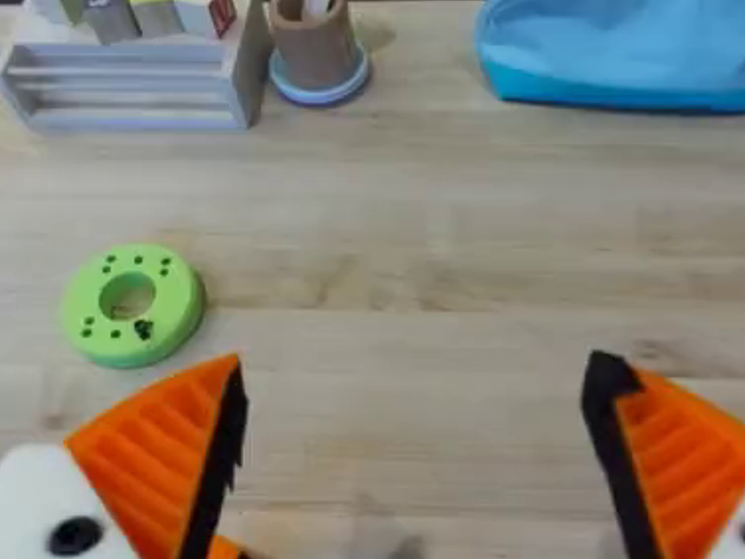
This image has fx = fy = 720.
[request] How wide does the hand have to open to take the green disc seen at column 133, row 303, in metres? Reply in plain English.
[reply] The green disc seen at column 133, row 303 is approximately 0.088 metres in width.
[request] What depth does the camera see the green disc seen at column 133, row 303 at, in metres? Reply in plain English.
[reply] The z-distance from the camera to the green disc seen at column 133, row 303 is 0.492 metres.
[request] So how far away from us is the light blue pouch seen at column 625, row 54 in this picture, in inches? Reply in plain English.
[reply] The depth of the light blue pouch seen at column 625, row 54 is 20.5 inches.
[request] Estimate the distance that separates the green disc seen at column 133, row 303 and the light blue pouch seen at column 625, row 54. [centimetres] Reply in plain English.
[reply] The vector from the green disc seen at column 133, row 303 to the light blue pouch seen at column 625, row 54 has a length of 38.9 centimetres.
